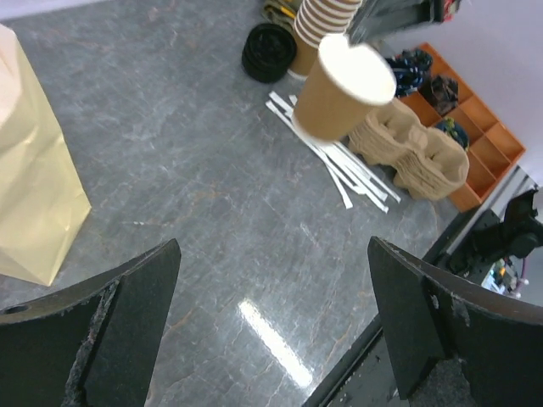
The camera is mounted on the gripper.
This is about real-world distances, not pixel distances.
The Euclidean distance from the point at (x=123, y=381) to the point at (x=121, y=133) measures 460 mm.
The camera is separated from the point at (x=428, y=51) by 800 mm.
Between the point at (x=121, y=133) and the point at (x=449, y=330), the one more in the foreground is the point at (x=449, y=330).
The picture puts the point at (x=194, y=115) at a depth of 544 mm.
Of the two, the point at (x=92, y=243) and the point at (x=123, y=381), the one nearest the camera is the point at (x=123, y=381).
